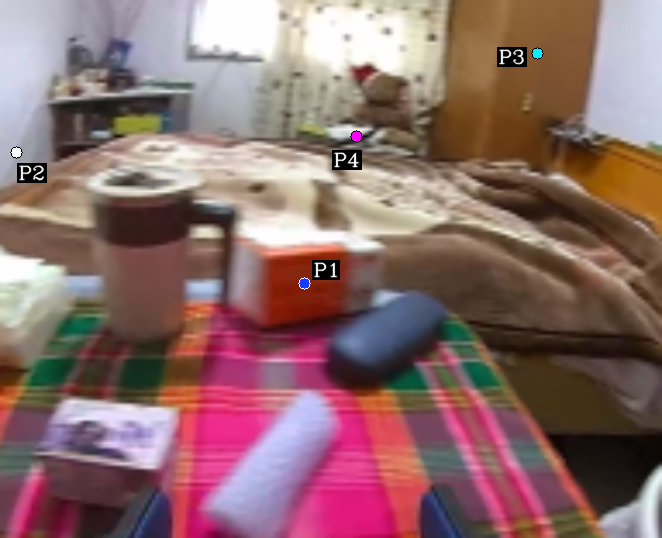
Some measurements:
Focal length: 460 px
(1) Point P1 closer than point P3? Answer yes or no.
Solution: yes
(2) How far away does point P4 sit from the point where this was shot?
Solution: ~2.41 metres
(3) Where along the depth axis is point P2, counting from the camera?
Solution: ~1.76 metres
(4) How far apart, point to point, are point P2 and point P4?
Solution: ~1.72 metres
